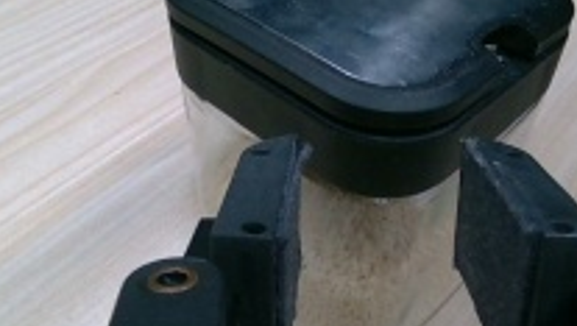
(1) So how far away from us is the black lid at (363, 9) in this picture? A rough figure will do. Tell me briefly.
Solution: Approximately 126 mm.
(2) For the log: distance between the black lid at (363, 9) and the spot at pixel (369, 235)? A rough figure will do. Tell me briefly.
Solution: ~47 mm
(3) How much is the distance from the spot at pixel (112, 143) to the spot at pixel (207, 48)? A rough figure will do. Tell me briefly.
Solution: Best guess: 112 mm.
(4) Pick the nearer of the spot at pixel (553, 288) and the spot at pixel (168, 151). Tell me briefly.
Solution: The closer one is the spot at pixel (553, 288).
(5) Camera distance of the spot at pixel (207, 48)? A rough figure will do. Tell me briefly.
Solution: 126 mm from the camera.
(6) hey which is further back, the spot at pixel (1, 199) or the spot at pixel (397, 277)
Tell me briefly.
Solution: The spot at pixel (1, 199) is farther.
